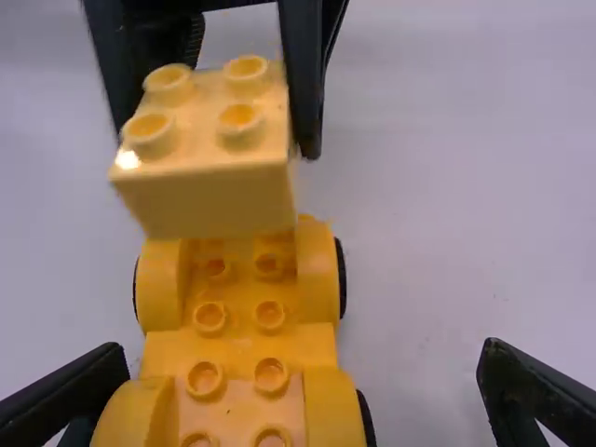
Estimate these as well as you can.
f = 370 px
(1) Is the yellow lego block at pixel <199, 169> positioned to the left or right of the gripper in this frame? Tell me briefly.
Solution: Left.
